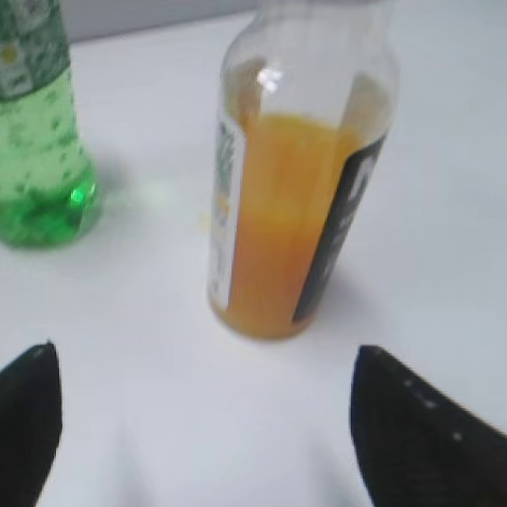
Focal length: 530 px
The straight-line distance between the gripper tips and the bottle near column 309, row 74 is 8.4cm.
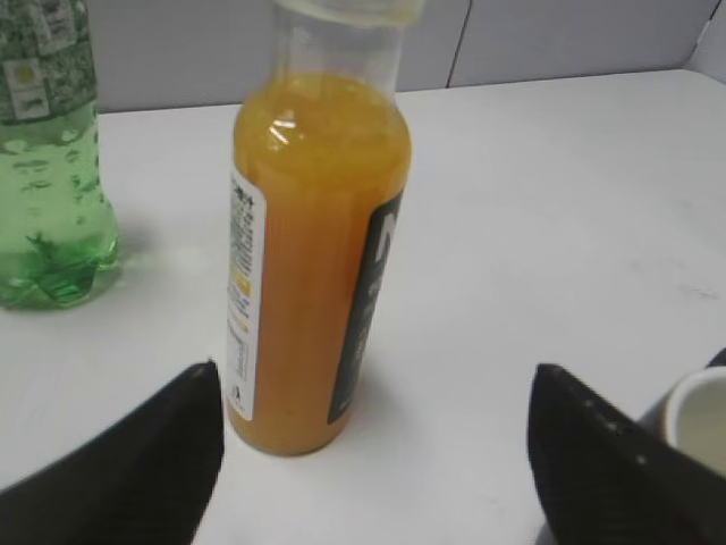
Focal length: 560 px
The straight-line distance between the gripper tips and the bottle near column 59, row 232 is 19.6cm.
